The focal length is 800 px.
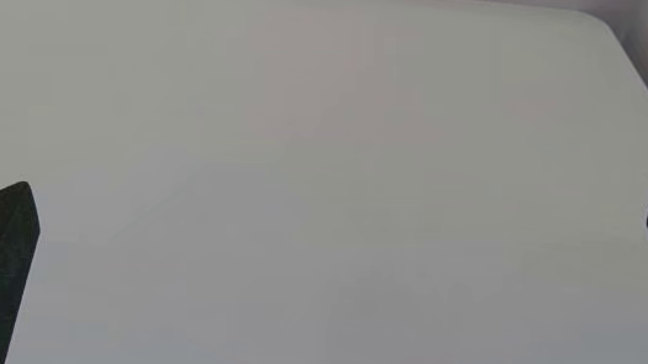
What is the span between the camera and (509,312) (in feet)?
1.32

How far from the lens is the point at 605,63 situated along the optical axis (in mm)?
652

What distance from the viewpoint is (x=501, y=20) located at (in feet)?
2.28

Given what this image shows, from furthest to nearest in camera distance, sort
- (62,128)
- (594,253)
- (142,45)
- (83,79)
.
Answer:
(142,45) → (83,79) → (62,128) → (594,253)

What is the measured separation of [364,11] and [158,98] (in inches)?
8.82

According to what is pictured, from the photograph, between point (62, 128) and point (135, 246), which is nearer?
point (135, 246)

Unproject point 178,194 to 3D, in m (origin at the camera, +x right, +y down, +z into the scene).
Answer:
(-0.083, 0.007, 0.446)

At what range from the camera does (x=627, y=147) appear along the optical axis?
54.9 cm

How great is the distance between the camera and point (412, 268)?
0.42 meters

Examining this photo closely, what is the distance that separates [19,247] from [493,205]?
1.273ft

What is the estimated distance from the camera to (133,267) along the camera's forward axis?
0.39m

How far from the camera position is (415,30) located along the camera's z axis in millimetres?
658

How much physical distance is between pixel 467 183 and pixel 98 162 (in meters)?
0.22

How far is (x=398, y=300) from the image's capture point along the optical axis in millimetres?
399

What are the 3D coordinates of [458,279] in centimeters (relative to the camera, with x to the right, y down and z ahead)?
(6.9, 5.1, 41.7)

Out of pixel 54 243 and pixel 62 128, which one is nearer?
pixel 54 243

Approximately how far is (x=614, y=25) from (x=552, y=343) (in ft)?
1.45

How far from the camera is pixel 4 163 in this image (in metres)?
0.45

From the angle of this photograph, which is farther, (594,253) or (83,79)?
(83,79)

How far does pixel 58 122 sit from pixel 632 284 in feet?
1.14

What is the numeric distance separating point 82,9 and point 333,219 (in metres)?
0.30

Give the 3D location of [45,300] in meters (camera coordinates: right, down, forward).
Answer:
(-0.133, 0.056, 0.368)

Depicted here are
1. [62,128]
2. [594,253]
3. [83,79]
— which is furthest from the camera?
[83,79]
